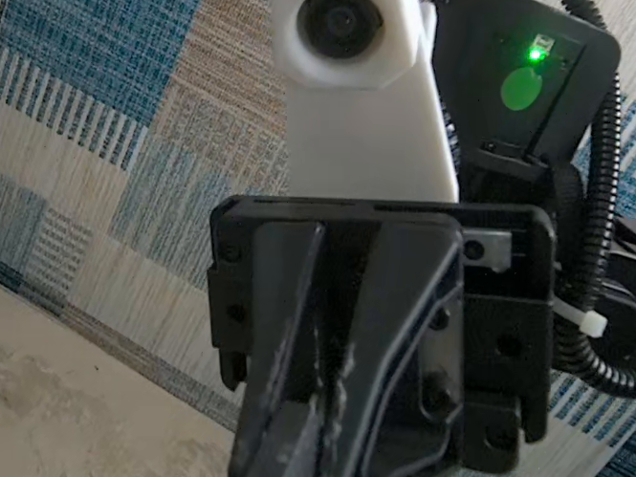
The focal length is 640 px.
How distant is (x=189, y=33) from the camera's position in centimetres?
67.5

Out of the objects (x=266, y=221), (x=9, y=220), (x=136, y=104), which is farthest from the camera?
(x=9, y=220)

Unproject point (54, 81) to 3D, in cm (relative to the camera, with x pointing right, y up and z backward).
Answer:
(-31.5, 17.4, -70.6)

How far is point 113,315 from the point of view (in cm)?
81.0

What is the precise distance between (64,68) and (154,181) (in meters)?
0.164

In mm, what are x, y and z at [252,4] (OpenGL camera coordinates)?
(-73, 233, -660)

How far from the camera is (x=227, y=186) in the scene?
734mm

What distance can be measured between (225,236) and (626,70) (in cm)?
57.5

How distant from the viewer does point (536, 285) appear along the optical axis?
200mm

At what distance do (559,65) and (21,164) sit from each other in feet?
2.212

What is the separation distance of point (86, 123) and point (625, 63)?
0.560 m

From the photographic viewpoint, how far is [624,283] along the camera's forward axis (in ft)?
0.983

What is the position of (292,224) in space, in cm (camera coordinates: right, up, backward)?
(-1.0, 0.5, -19.1)

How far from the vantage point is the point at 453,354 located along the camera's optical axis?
0.189m

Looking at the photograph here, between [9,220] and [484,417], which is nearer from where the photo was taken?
[484,417]

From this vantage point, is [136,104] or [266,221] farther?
[136,104]

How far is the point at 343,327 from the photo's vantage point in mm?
183

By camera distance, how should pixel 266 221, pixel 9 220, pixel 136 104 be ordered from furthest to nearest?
pixel 9 220 > pixel 136 104 > pixel 266 221

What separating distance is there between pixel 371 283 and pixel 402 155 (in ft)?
0.125

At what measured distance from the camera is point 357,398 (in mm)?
146

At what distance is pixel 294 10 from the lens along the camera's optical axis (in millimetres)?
158

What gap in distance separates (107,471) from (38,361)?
0.475ft
